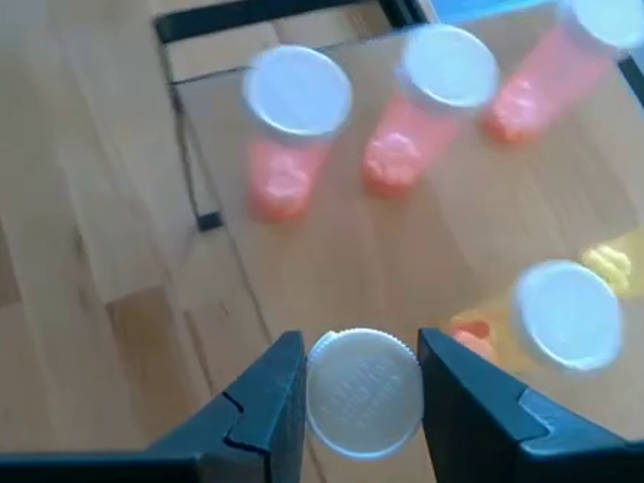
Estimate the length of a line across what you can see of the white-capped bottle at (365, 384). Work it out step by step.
True size ≈ 2.7 cm
Edge pixels: (365, 329), (365, 459)
Size in pixels = 459 − 329 = 130 px
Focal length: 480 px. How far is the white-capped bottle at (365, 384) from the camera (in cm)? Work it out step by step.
Depth = focal length × true size / size in pixels = 480 × 2.7 / 130 = 10.0 cm
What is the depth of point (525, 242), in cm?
19.4
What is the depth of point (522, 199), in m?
0.199
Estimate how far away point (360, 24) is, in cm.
40.2
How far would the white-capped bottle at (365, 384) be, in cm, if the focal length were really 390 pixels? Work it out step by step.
Depth = focal length × true size / size in pixels = 390 × 2.7 / 130 = 8.1 cm
